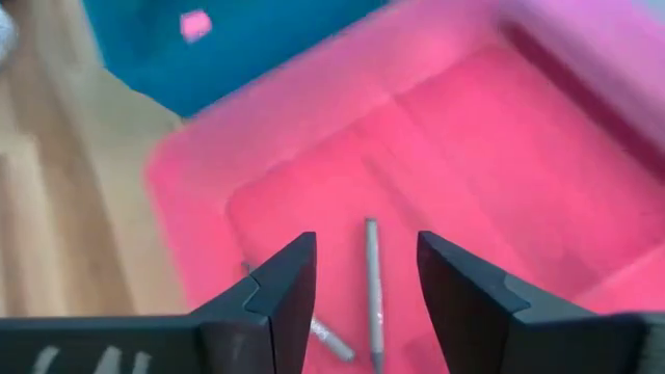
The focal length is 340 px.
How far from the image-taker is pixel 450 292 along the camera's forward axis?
0.08 metres

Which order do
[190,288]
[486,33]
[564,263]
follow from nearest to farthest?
[190,288] < [564,263] < [486,33]

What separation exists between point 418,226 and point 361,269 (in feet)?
0.14

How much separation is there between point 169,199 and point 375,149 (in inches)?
5.06

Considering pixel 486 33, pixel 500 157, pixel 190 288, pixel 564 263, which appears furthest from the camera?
pixel 486 33

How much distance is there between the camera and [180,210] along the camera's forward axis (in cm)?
18.0

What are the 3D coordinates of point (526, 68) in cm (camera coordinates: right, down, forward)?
(12.8, -8.2, 22.9)

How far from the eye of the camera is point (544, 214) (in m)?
0.20

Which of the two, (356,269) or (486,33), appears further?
(486,33)

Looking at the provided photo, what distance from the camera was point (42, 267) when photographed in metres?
0.23

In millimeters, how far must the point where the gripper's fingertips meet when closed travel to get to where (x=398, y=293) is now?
98

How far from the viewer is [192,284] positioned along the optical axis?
0.503 feet

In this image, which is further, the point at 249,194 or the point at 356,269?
the point at 249,194

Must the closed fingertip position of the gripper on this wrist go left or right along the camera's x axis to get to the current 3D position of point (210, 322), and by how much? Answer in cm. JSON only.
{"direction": "left", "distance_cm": 2.4}

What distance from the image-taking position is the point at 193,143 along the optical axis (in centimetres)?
18.6

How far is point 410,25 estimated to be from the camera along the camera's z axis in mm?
228

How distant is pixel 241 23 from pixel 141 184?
0.445 feet

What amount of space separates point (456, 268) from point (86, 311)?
0.25 m

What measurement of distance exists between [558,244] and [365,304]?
115 mm

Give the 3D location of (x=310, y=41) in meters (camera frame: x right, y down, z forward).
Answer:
(-0.022, -0.113, 0.258)

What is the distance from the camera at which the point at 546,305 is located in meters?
0.06

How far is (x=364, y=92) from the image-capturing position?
24.1cm

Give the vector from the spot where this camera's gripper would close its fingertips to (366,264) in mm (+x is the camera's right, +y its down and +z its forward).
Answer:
(6, 27, 93)

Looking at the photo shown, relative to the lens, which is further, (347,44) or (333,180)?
(333,180)

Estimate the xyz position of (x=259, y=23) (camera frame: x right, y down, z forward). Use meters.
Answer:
(-0.052, -0.108, 0.220)

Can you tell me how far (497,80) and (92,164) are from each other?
30.6 cm

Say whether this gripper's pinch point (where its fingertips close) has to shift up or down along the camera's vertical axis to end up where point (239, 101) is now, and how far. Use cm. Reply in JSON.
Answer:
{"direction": "up", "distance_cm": 6.6}
